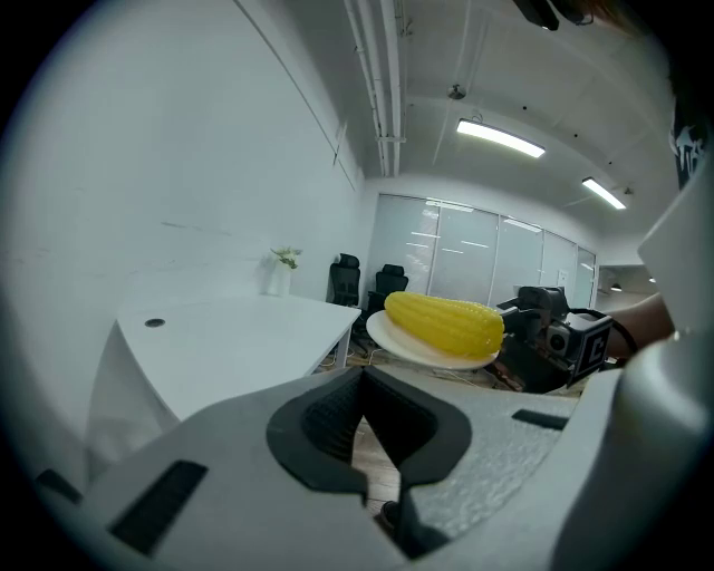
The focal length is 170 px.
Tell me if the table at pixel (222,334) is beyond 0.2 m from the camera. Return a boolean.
true

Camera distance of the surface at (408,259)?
2.92 m

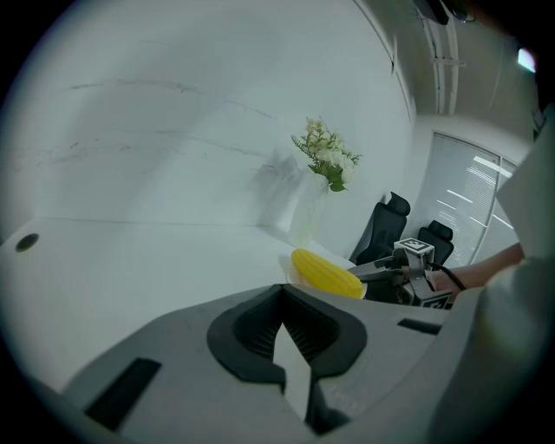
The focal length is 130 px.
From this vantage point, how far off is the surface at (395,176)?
1.18 m

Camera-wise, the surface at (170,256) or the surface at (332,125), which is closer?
the surface at (170,256)

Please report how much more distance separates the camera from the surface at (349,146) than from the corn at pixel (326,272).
0.32 m

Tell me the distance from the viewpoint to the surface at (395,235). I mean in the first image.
2.94 m

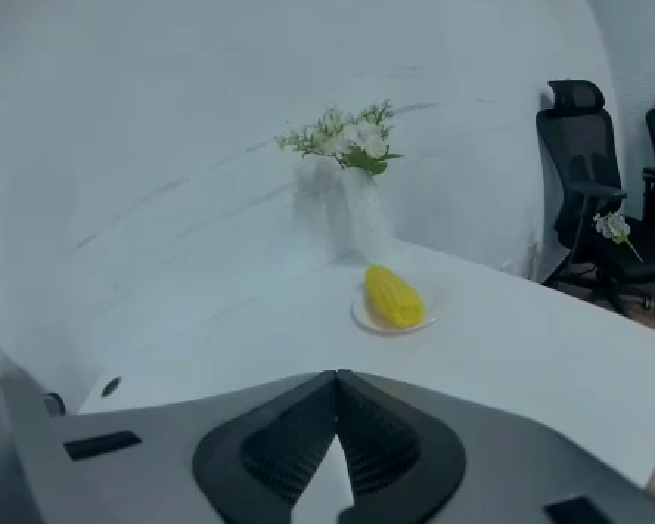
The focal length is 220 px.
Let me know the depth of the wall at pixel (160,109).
0.37 m

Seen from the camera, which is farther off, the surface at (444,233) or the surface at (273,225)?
the surface at (444,233)

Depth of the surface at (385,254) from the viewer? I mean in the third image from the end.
2.99 m

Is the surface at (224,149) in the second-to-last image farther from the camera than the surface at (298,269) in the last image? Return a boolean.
false

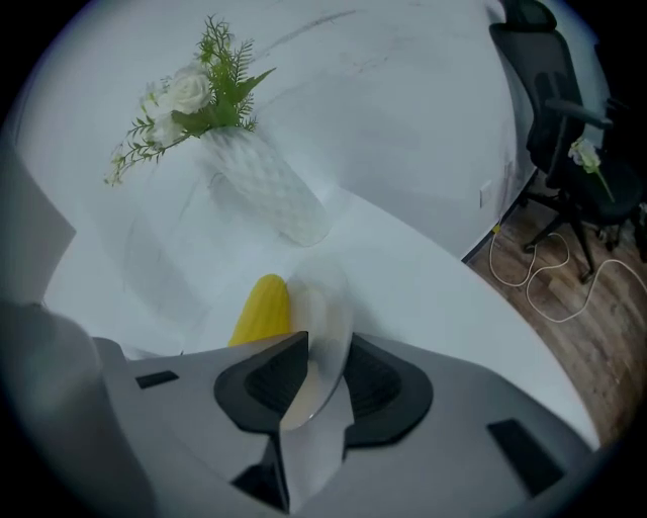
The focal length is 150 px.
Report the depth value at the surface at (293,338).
0.09 m

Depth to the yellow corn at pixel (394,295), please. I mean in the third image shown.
0.28 m

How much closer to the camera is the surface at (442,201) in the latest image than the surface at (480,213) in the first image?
2.19 m

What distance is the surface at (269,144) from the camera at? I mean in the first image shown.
0.74 m

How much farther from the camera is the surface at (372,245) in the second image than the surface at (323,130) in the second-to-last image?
0.75 m

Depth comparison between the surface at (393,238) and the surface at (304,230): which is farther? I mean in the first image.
the surface at (393,238)

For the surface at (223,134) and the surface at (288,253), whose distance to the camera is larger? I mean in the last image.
the surface at (288,253)

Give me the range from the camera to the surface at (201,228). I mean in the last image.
0.31 m

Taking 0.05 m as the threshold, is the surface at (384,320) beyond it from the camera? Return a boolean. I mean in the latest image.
true

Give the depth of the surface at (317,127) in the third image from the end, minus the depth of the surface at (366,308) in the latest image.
0.09 m

